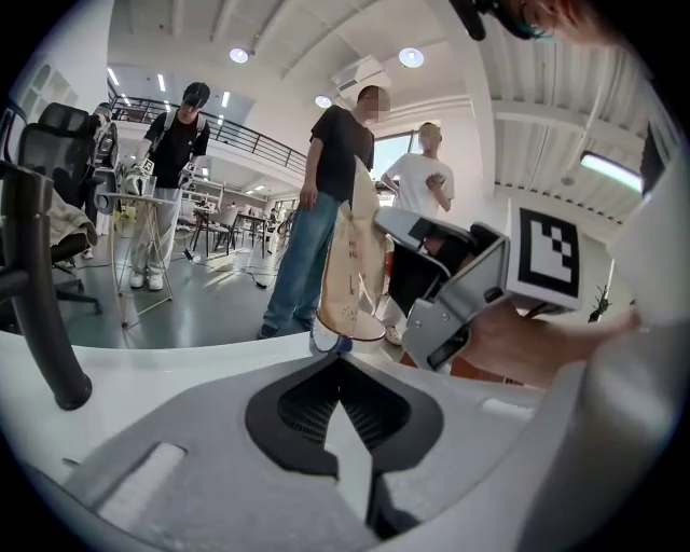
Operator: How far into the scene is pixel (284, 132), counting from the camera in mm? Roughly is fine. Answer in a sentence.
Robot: The camera sees pixel (284, 132) at a depth of 4215 mm.
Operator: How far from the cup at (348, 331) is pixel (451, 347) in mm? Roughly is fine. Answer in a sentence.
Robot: The vector from pixel (451, 347) to the cup at (348, 331) has a length of 91 mm.
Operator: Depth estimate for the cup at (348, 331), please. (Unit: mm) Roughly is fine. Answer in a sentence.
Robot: The cup at (348, 331) lies at roughly 146 mm from the camera.
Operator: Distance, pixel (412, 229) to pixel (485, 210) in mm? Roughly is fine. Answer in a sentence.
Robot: The direct distance between pixel (412, 229) and pixel (485, 210) works out to 3548 mm.
